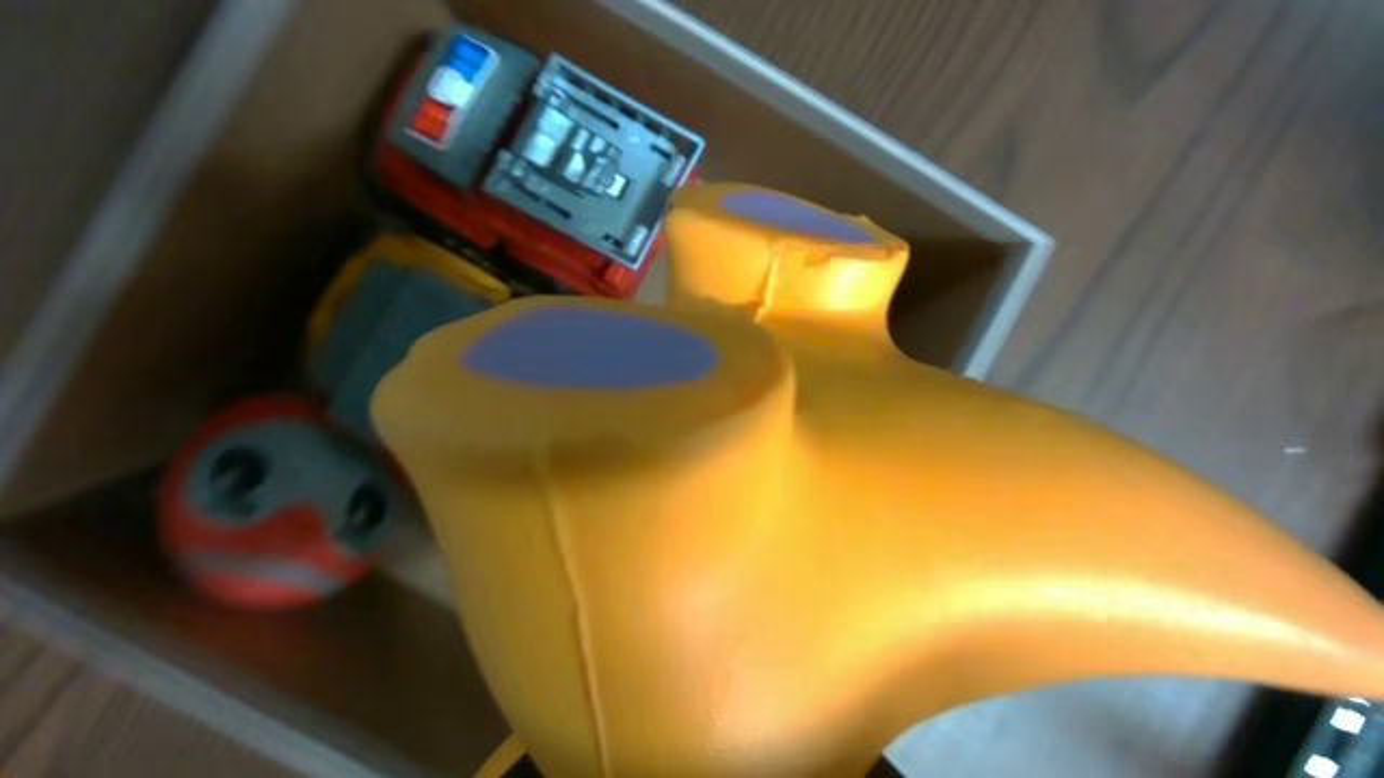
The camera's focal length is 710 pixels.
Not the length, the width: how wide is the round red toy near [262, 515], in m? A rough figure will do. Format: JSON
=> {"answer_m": 0.05}
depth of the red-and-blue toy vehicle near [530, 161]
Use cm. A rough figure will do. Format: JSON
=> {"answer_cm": 18}
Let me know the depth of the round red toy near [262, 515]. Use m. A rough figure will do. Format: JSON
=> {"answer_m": 0.17}
